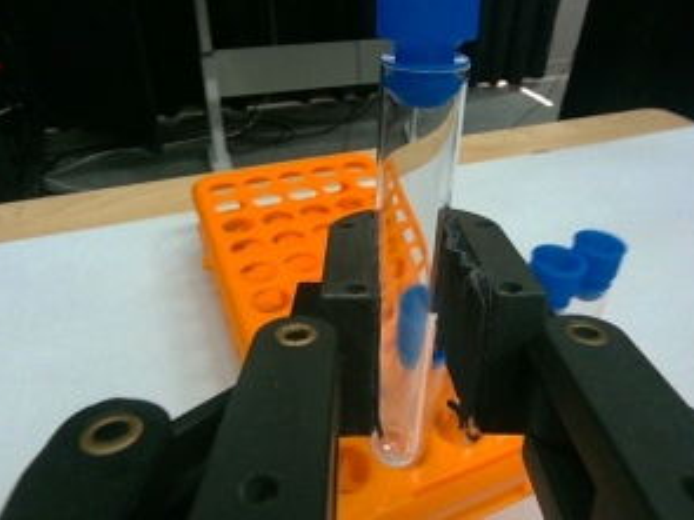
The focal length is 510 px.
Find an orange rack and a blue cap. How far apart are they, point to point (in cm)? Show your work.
Orange rack: at (269, 208), depth ~ 30.3 cm
Blue cap: at (598, 245), depth ~ 16.3 cm
Difference across the image ~ 13.2 cm
Depth difference = 30.3 - 16.3 = 14.0 cm
Straight-line distance = sqrt(difference across the image**2 + depth difference**2) = sqrt(13.2**2 + 14.0**2) = 19.2 cm
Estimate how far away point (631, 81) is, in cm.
136.9
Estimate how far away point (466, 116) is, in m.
2.194
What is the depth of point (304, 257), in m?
0.266
